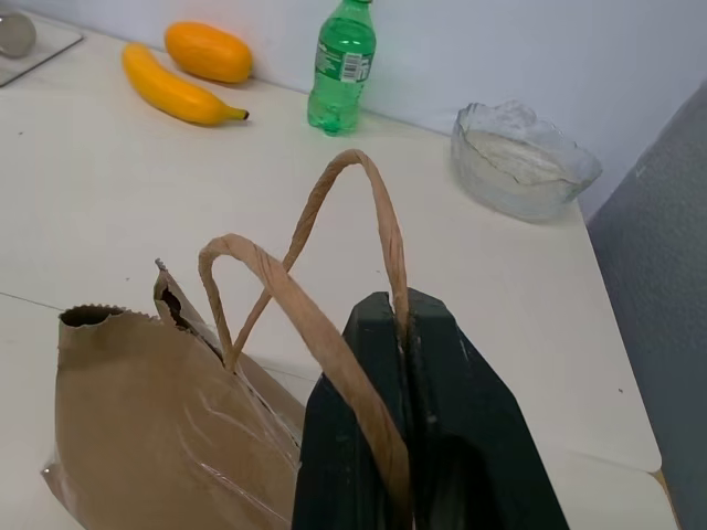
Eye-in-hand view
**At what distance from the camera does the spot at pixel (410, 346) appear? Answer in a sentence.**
Its depth is about 7 cm.

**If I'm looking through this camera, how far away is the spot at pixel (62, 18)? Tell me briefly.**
56 cm or so.

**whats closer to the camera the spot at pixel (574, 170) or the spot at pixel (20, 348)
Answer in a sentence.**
That's the spot at pixel (20, 348).

